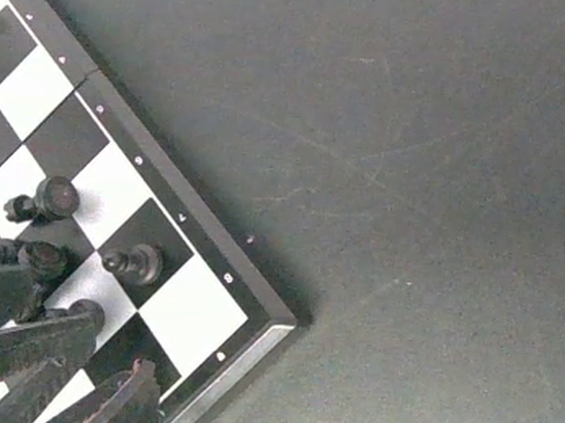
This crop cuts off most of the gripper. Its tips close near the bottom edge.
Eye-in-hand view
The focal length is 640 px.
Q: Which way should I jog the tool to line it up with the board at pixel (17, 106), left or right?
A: Going by the photo, left.
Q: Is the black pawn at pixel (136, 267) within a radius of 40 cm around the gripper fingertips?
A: Yep
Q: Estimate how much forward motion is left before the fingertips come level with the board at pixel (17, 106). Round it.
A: 8 in more.
